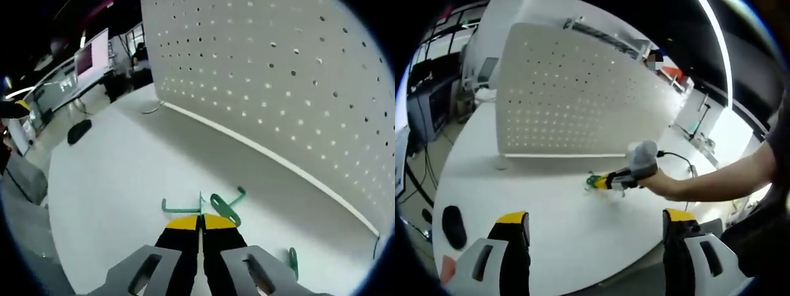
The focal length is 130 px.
Q1. How far is the white worktop at (x=110, y=185) located from the green hook assembly at (x=224, y=209)?
A1. Around 16.4 centimeters

Q2. How far is point (x=268, y=214) located from point (x=258, y=135)?
A2. Around 11.1 centimeters

Q3. How far is point (x=237, y=207) located from point (x=235, y=193)?
A3. Around 1.9 centimeters

Q4. How far is point (x=228, y=210) located from point (x=145, y=67)?
A4. Around 274.6 centimeters

Q5. camera to the green hook assembly at (x=224, y=209) distance pls
A5. Around 12.3 centimeters

Q6. Determine whether the white worktop at (x=110, y=185) is located at a distance greater than 28 centimeters from the camera.
A6. No

Q7. Need depth of point (x=235, y=193) from the camera.
A7. Around 14.7 centimeters

Q8. Is it the case that point (x=228, y=210) is closer to the camera than point (x=145, y=67)?
A8. Yes

